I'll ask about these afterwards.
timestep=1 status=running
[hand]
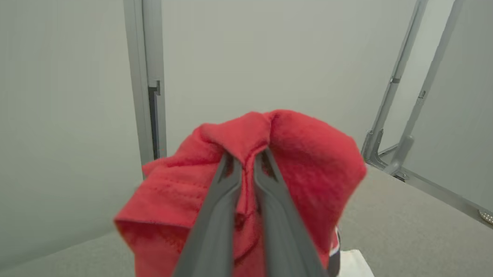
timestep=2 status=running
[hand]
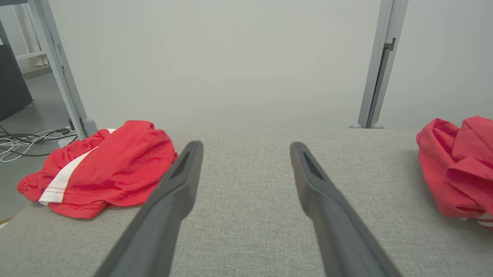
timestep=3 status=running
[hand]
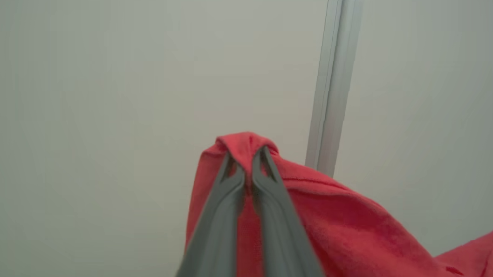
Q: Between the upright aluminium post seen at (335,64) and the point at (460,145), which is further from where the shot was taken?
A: the point at (460,145)
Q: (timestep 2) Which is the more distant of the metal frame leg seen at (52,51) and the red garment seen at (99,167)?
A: the metal frame leg
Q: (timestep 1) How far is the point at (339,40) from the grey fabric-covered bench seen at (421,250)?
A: roughly 65 cm
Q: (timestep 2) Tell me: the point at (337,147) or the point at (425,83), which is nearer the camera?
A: the point at (337,147)
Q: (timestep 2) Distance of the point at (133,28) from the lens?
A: roughly 68 cm
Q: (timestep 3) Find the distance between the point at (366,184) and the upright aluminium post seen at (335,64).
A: roughly 25 cm
